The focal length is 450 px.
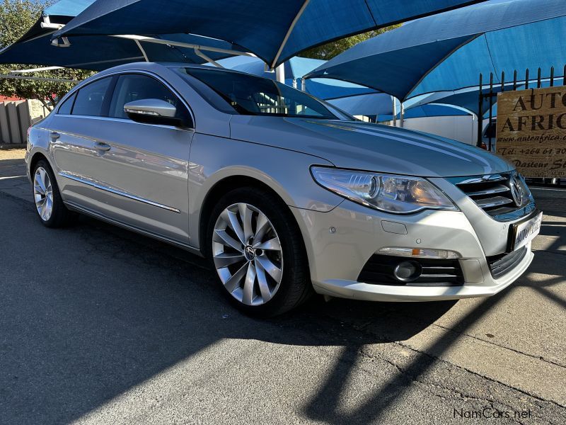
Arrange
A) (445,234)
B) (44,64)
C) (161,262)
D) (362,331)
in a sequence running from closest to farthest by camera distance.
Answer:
1. (445,234)
2. (362,331)
3. (161,262)
4. (44,64)

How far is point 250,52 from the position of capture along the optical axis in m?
9.66

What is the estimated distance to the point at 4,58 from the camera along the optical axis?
10492 mm

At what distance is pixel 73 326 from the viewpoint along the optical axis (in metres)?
2.73

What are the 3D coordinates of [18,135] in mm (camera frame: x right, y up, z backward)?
(-11691, 3396, -20125)

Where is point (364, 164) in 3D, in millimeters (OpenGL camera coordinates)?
(426, 249, -2371)

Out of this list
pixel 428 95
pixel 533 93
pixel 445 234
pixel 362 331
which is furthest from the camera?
pixel 428 95

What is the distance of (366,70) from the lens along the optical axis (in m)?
11.2

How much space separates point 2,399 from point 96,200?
219 centimetres

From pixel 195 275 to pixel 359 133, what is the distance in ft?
5.60

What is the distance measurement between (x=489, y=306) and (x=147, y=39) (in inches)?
303

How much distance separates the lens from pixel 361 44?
1016 centimetres

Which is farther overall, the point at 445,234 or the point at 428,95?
the point at 428,95

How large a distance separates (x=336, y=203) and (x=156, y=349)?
49.2 inches

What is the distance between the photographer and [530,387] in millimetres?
2143

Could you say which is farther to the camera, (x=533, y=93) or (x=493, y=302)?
(x=533, y=93)

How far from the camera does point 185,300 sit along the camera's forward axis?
3.11 m

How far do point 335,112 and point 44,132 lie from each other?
3.06m

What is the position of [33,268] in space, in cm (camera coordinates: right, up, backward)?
(-203, -46, -371)

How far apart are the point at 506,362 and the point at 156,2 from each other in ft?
18.8

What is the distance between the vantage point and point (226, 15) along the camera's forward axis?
7.14 metres

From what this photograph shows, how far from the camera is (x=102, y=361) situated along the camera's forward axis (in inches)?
92.4
